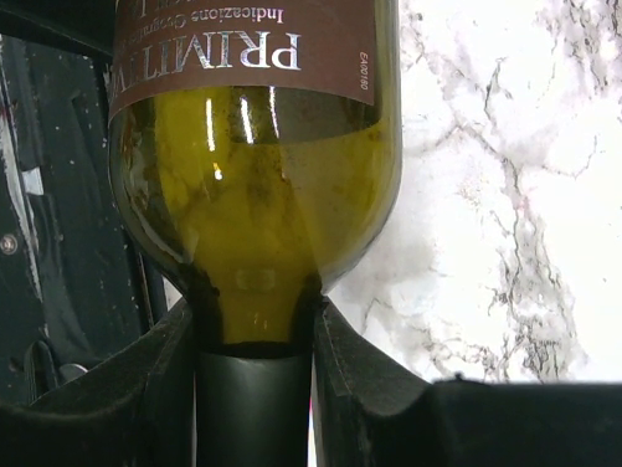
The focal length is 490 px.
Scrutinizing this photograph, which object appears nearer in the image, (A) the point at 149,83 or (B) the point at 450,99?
(A) the point at 149,83

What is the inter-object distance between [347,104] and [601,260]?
21.4 centimetres

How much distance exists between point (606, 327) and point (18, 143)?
1.140 feet

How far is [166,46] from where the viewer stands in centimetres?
9.4

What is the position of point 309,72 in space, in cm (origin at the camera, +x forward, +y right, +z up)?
(9.3, 0.0, 3.1)

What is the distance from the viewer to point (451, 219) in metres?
0.261

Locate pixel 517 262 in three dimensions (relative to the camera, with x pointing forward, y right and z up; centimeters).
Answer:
(26.0, 10.7, -1.5)

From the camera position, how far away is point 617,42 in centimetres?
24.5

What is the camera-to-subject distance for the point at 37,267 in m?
0.290

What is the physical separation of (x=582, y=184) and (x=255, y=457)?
8.71 inches

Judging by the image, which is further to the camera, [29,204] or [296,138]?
[29,204]

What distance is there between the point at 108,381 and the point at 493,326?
0.746 feet

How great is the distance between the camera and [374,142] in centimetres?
10.4

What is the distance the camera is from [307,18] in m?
0.094

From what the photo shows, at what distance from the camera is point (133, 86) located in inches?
3.88

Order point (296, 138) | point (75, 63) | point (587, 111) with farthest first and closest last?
point (75, 63), point (587, 111), point (296, 138)

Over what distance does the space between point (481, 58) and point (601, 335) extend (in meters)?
0.155

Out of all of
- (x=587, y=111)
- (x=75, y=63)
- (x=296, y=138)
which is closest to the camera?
(x=296, y=138)

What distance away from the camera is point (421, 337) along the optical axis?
0.882ft

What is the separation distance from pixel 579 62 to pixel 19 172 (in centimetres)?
31.7

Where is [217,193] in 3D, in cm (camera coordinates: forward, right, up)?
(9.6, -1.8, 0.8)

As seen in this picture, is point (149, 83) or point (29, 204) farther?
point (29, 204)

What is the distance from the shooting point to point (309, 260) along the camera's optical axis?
0.104m
